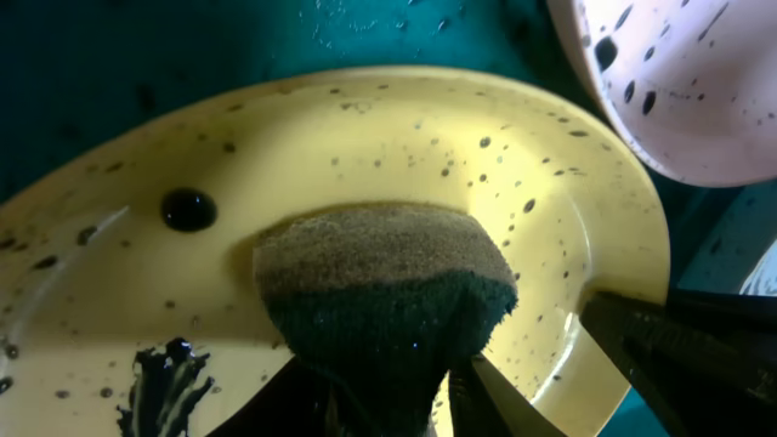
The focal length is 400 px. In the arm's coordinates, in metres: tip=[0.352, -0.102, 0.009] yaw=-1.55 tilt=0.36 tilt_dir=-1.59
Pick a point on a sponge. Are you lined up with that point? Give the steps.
Sponge: pixel (384, 277)
Spot straight below the gripper: (385, 359)
Gap right in the image ≈ -0.002 m
Gap up in the image ≈ 0.029 m
Image right, in the arm's axes = (cos(yaw), sin(yaw)) = (cos(-1.55), sin(-1.55)) = (0.021, -1.000)
Image up, in the arm's axes = (-sin(yaw), cos(yaw)) = (1.000, 0.021)
Move = gap right × image right + gap up × image up = -0.002 × (0.021, -1.000) + 0.029 × (1.000, 0.021) = (0.029, 0.003) m
Goal = tip + move = (0.352, -0.102) + (0.029, 0.003) = (0.381, -0.099) m
Length of the move = √(0.029² + 0.003²) = 0.029 m
Lined up (within 0.02 m)? 0.029 ≥ 0.02, so no
